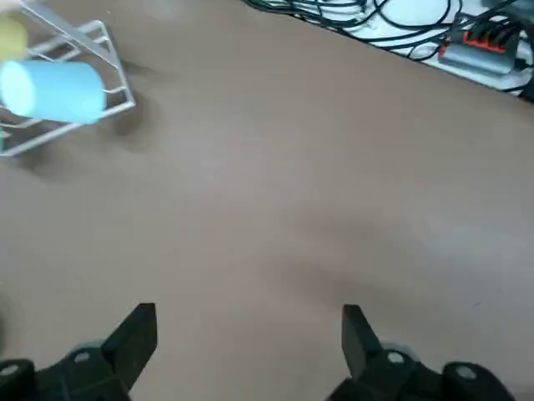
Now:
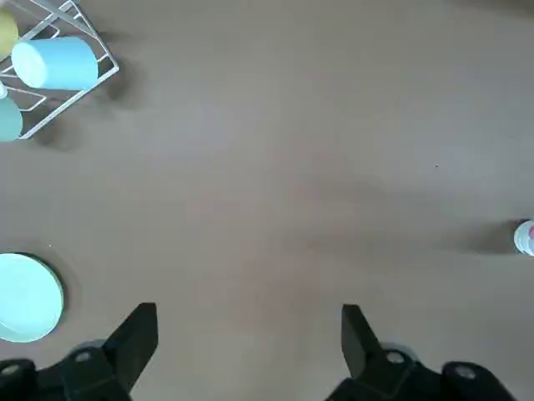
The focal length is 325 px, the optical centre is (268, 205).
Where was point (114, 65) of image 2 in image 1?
[129, 100]
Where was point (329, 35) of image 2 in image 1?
[383, 122]
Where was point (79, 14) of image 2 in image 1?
[106, 38]
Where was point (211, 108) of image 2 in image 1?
[227, 172]
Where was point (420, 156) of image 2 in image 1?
[462, 285]
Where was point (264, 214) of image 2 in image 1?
[261, 310]
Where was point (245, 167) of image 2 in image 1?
[251, 250]
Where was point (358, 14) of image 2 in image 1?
[421, 106]
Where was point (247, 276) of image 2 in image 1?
[222, 379]
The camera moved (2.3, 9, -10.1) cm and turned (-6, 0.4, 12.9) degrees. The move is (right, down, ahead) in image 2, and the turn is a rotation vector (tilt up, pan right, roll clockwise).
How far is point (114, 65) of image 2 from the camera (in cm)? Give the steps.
Same point in image 1: (129, 100)
Lens distortion: small
Corrected for the turn = (129, 100) rotated by (6, -0.4, -12.9) degrees = (97, 97)
Disparity in y = 97 − 65 = 32 px
Pixels from centre = 97 − 205 = -108 px
Depth = (focal length × move down − pixels from centre × move ahead) / disparity = (325 × 9 − (-108) × (-10.1)) / 32 = (2925 − 1090.8) / 32 = 1834.2 / 32 = 57.3 cm
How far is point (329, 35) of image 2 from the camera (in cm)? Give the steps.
Same point in image 1: (383, 122)
Lens distortion: small
Corrected for the turn = (383, 122) rotated by (6, -0.4, -12.9) degrees = (359, 61)
Disparity in x = 359 − 329 = 30 px
Pixels from centre = 359 − 268 = 91 px
Depth = (focal length × move right − pixels from centre × move ahead) / disparity = (325 × 2.3 − 91 × (-10.1)) / 30 = (747.5 − (-919.1)) / 30 = 1666.6 / 30 = 55.6 cm
